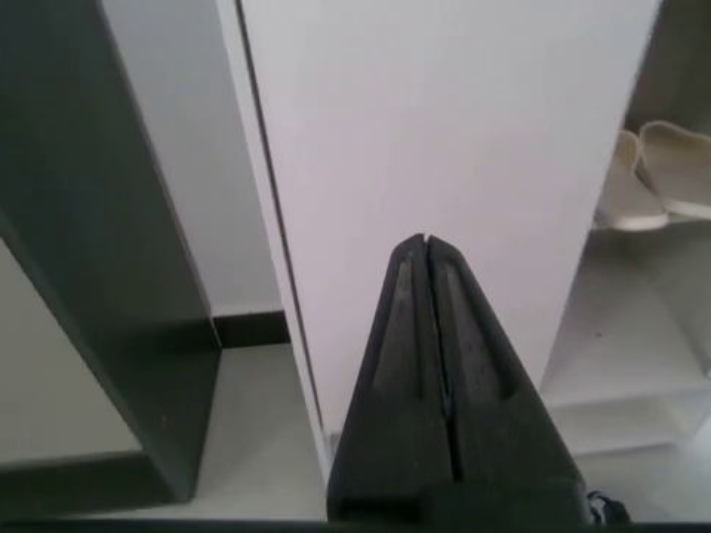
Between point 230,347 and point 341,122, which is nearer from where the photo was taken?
point 341,122

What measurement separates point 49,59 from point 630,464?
78.8 cm

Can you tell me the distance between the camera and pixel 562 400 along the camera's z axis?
54.5 cm

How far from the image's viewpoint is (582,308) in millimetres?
634

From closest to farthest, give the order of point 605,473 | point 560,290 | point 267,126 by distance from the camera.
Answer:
point 267,126, point 560,290, point 605,473

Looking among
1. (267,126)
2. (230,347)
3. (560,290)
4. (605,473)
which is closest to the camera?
(267,126)

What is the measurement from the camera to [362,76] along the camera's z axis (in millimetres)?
305

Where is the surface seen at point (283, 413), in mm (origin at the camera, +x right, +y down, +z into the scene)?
(-106, 221, 723)

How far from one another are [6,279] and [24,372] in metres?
0.113

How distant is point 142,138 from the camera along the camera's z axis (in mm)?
579

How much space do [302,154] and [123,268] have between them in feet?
0.910

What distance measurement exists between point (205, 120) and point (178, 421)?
371 mm

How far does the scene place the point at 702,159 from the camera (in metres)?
0.499

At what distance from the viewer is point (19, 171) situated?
1.187 feet

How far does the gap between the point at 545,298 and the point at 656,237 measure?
0.330 m

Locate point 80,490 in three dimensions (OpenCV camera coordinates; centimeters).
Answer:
(-32.3, 26.6, 58.1)

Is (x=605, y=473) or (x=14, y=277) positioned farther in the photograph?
(x=605, y=473)

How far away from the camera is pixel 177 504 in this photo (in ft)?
2.073

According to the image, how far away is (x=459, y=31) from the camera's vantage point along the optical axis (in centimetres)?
29.3

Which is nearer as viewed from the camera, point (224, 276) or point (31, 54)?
point (31, 54)

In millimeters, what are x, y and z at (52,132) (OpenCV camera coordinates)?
(-245, -109, 405)

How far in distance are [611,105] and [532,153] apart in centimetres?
6.0

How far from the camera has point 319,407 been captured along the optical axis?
1.653ft
